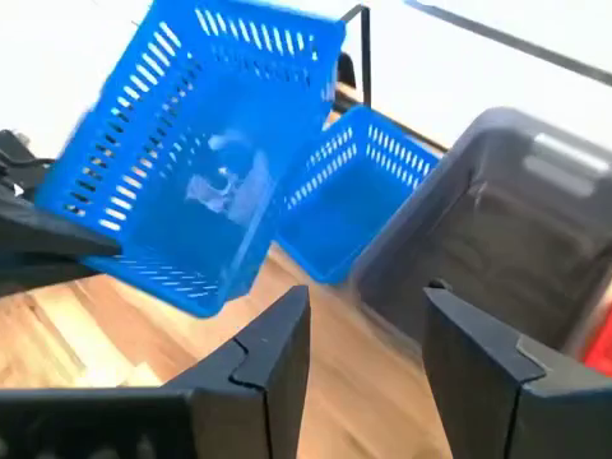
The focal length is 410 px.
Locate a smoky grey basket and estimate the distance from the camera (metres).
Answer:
[511, 218], 0.400 metres

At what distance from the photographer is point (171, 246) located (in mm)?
240

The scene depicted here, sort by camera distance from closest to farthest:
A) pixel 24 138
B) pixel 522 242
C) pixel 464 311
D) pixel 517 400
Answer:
pixel 517 400 → pixel 464 311 → pixel 522 242 → pixel 24 138

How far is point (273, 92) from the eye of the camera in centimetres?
27.0

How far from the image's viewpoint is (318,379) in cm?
37.8

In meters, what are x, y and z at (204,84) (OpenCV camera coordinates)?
(-0.066, -0.095, 0.273)

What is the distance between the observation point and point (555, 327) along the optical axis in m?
0.35

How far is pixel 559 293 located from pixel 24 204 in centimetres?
39.8

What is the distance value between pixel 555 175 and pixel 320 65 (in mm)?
219

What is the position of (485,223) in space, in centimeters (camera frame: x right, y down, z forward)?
(18.0, -0.6, 40.5)

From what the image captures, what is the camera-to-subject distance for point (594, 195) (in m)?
0.31

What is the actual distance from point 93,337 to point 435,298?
43.8 centimetres

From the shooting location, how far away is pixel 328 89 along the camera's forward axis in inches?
9.33

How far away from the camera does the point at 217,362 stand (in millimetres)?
65

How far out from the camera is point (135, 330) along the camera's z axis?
1.422ft

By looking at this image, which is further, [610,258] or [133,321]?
[133,321]

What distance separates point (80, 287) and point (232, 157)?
1.031 ft

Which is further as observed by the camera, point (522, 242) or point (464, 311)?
point (522, 242)
